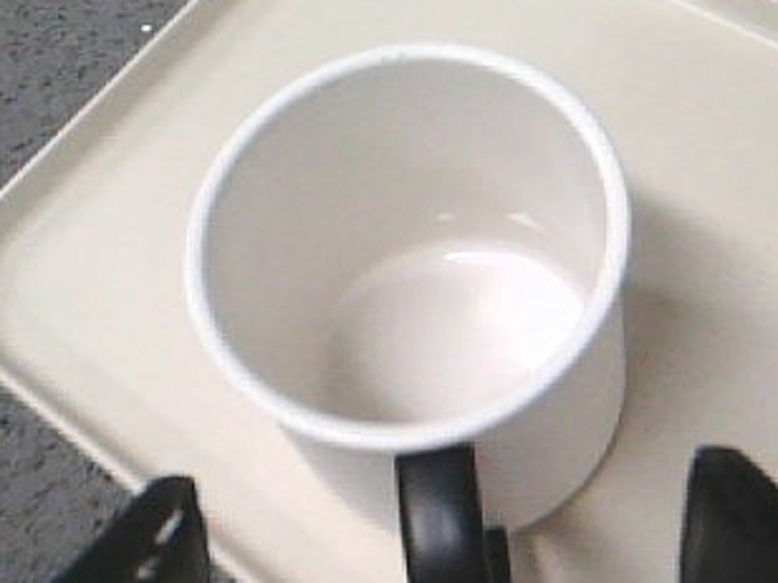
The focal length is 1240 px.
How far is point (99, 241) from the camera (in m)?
0.38
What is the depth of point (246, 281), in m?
0.29
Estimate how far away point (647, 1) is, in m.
0.39
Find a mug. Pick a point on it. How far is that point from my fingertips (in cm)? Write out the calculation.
Where the fingertips would meet: at (466, 559), depth ≈ 11.7 cm
Mug: at (405, 258), depth ≈ 35.2 cm
Forward = object depth - fingertip depth = 35.2 - 11.7 = 23.5 cm
Right of the fingertips ≈ -1.1 cm
Down from the fingertips ≈ -2.0 cm
Distance = √(forward² + right² + down²) = √(23.5² + (-1.1)² + (-2.0)²) = 23.6 cm
